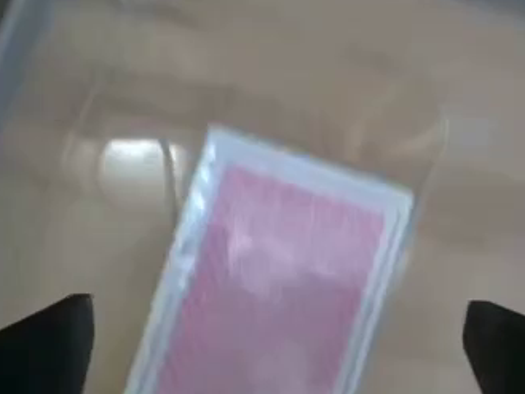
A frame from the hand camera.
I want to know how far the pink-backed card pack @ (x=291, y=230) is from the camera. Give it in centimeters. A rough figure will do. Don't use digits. Sixteen centimetres
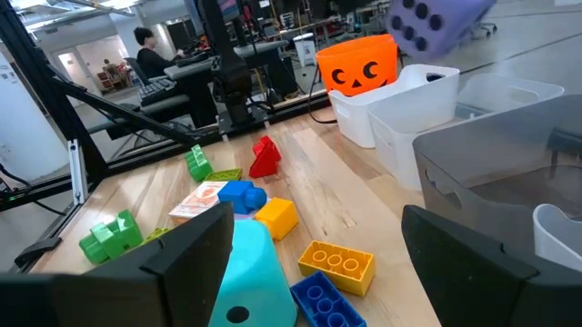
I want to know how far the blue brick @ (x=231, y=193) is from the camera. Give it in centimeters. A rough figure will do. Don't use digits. Thirty-nine centimetres
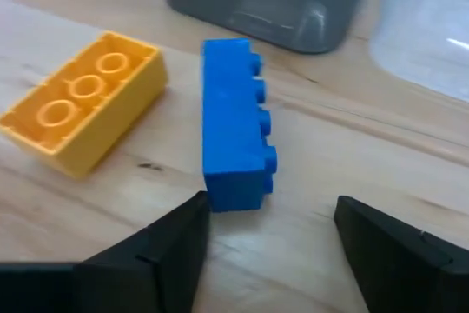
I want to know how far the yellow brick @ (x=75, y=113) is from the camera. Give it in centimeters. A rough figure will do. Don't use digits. Nine centimetres
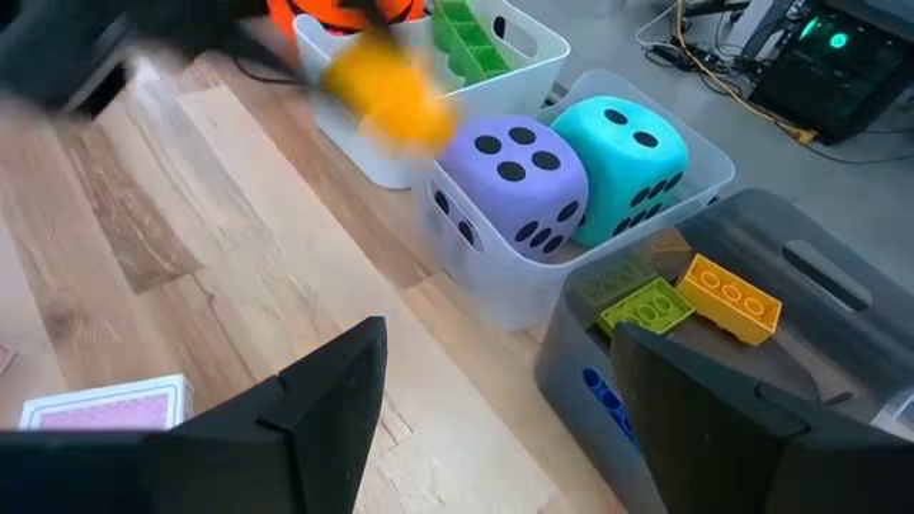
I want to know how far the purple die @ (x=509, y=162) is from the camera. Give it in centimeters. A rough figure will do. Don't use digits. Twenty-seven centimetres
